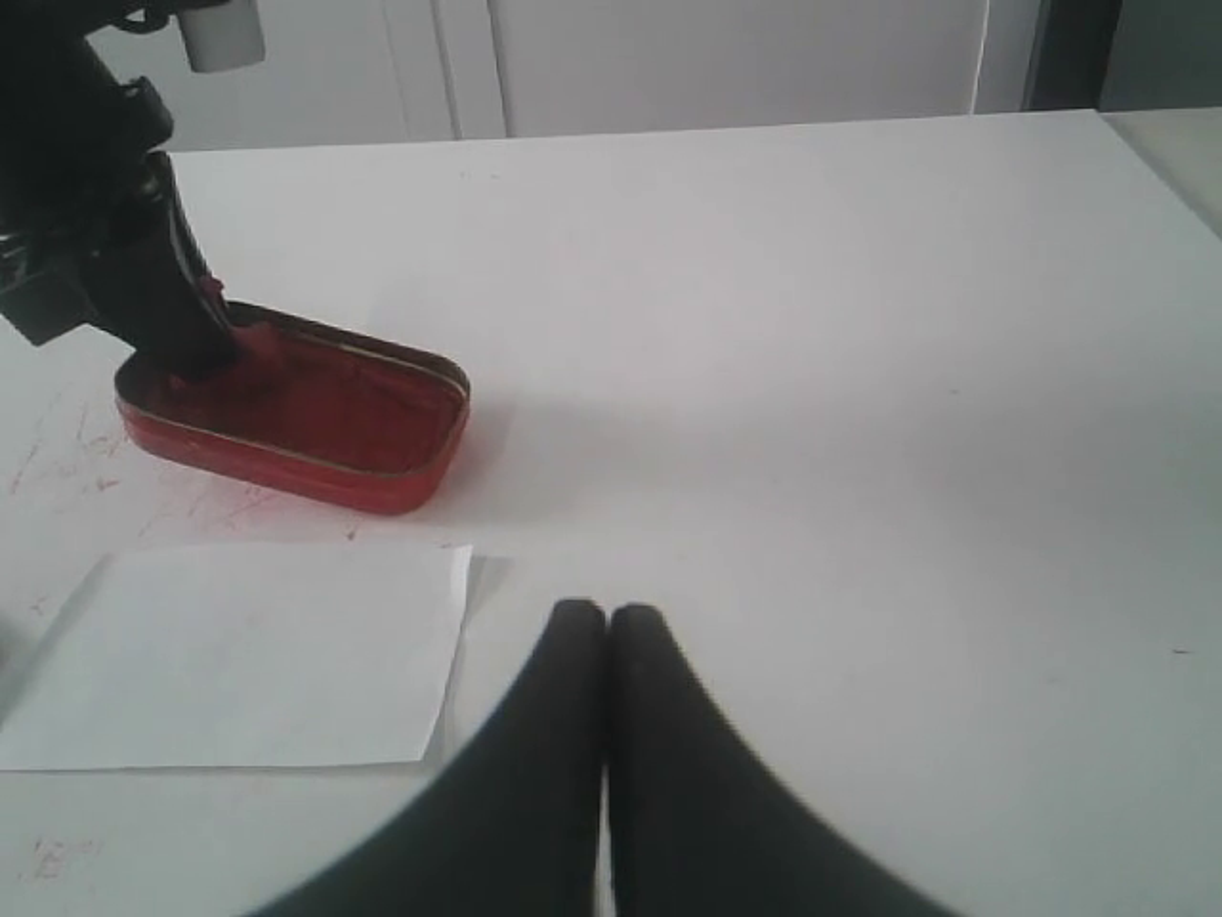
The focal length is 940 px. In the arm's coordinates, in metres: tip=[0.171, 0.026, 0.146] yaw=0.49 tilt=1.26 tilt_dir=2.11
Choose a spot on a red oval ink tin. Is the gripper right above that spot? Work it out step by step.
Red oval ink tin: at (316, 411)
Going straight down, the gripper lands: below the image
Gap right in the image: about -0.140 m
Gap up in the image: about 0.241 m
Image right, in the arm's axes = (cos(yaw), sin(yaw)) = (cos(0.49), sin(0.49)) = (0.882, 0.471)
Image up, in the arm's axes = (-sin(yaw), cos(yaw)) = (-0.471, 0.882)
Move = gap right * image right + gap up * image up = -0.140 * (0.882, 0.471) + 0.241 * (-0.471, 0.882) = (-0.237, 0.147) m
New position = tip + move = (0.171, 0.026) + (-0.237, 0.147) = (-0.066, 0.173) m
Distance to move = sqrt((-0.237)^2 + 0.147^2) = 0.279 m
Lined up (within 0.02 m)? 0.279 >= 0.02, so no
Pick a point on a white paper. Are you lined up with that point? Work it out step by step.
White paper: at (241, 652)
Going straight down, the gripper lands: below the image
Gap right in the image: about -0.150 m
Gap up in the image: about 0.139 m
Image right, in the arm's axes = (cos(yaw), sin(yaw)) = (cos(0.49), sin(0.49)) = (0.882, 0.471)
Image up, in the arm's axes = (-sin(yaw), cos(yaw)) = (-0.471, 0.882)
Move = gap right * image right + gap up * image up = -0.150 * (0.882, 0.471) + 0.139 * (-0.471, 0.882) = (-0.198, 0.052) m
New position = tip + move = (0.171, 0.026) + (-0.198, 0.052) = (-0.027, 0.078) m
Distance to move = sqrt((-0.198)^2 + 0.052^2) = 0.205 m
Lined up (within 0.02 m)? 0.205 >= 0.02, so no
